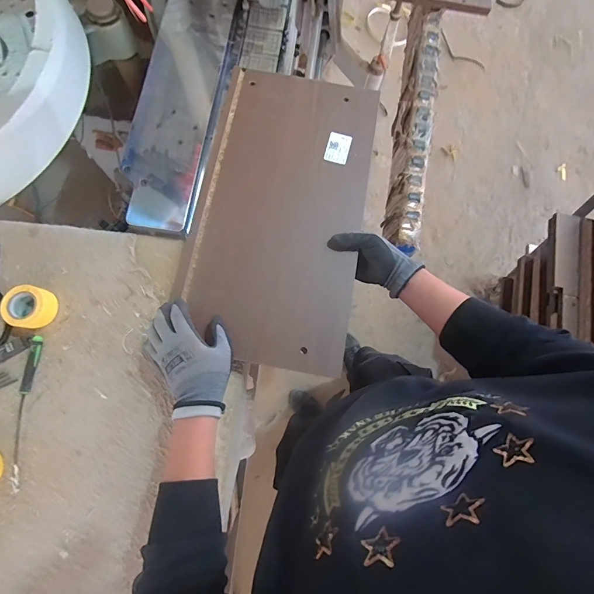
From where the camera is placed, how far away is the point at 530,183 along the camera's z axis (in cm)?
182.5

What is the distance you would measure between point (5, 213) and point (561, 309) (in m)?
2.17

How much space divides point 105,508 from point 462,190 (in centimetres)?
192.1

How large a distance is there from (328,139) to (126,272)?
1.415 feet

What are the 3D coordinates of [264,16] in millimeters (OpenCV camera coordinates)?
(-68, -588, 695)

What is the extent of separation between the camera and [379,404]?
1.493 feet

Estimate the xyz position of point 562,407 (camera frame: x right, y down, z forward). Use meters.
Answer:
(0.201, 0.084, 0.252)

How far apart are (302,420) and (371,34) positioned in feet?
6.96

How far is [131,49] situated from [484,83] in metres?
2.00

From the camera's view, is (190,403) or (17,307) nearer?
(190,403)

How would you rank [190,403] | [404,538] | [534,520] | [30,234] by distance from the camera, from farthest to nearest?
[30,234] > [190,403] > [404,538] > [534,520]

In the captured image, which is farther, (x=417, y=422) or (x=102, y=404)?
(x=102, y=404)

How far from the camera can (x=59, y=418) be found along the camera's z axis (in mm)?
526

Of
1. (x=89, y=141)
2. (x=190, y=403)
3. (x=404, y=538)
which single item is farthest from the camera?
(x=89, y=141)

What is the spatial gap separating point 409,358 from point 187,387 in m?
1.28

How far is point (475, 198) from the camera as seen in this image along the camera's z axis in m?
1.76

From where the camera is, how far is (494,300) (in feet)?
5.11

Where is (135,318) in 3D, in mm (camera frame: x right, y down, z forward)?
(-270, 37, 555)

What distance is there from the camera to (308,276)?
55.2 centimetres

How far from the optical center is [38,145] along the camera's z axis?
0.58 m

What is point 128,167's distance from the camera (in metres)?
0.59

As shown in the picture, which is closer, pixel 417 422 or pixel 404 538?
pixel 404 538

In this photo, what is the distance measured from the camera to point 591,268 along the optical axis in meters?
0.99
